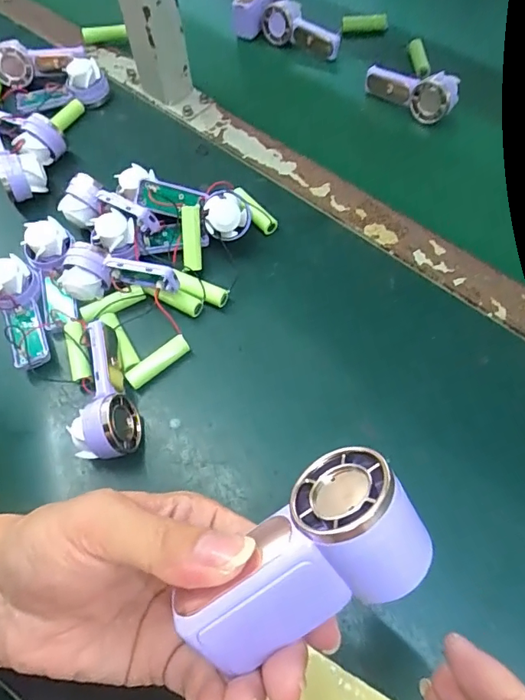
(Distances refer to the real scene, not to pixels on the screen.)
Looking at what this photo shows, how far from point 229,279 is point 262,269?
29mm

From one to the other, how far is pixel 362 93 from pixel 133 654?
1.712 ft

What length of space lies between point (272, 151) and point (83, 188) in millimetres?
176

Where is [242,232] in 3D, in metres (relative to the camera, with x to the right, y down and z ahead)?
(-0.017, -0.097, 0.399)

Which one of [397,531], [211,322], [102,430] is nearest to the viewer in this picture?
[397,531]

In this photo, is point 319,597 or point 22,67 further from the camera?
point 22,67

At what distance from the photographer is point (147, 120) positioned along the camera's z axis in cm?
49.7

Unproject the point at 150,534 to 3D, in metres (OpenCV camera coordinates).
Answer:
(-0.041, 0.068, 0.178)

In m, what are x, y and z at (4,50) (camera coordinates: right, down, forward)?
(-0.276, -0.319, 0.516)

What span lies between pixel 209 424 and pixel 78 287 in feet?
0.479

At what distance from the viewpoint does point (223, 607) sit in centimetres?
16.5

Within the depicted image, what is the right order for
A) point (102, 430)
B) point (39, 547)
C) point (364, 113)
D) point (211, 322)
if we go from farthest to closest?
point (364, 113) > point (211, 322) > point (102, 430) > point (39, 547)

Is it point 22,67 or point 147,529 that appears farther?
point 22,67

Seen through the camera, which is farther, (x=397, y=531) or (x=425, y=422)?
(x=425, y=422)

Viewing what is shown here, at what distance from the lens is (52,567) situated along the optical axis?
0.181m

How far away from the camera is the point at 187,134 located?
0.480m

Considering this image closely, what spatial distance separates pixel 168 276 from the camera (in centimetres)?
35.7

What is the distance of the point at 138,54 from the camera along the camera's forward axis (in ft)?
1.697

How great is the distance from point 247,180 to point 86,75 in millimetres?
200

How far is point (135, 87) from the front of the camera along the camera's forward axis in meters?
0.523

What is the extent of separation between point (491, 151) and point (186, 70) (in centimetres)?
31.2

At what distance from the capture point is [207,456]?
32.7cm

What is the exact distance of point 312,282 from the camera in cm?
39.3
